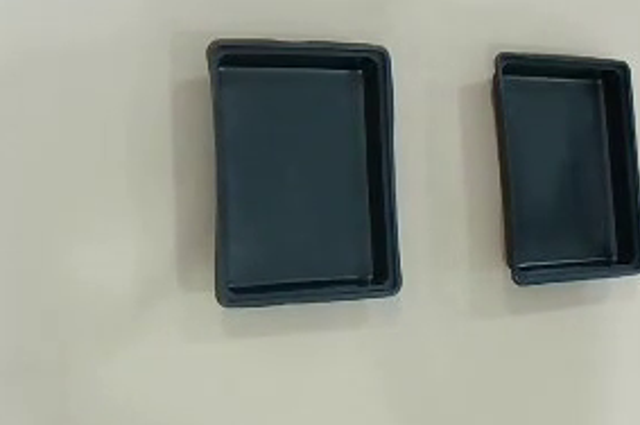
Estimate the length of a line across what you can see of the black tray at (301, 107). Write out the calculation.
Real span ≈ 13.0 cm
Edges: (219, 174), (393, 169)
Span in the image = √((393 - 219)² + (174 - 169)²) = 174 px
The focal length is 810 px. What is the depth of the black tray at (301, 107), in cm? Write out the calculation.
Depth = focal length · real span / span in the image = 810 · 13.0 / 174 = 60.5 cm
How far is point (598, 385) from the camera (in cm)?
71.5
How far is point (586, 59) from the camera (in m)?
0.661
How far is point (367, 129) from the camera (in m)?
0.615
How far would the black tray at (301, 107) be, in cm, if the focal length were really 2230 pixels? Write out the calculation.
Depth = focal length · real span / span in the image = 2230 · 13.0 / 174 = 166.6 cm
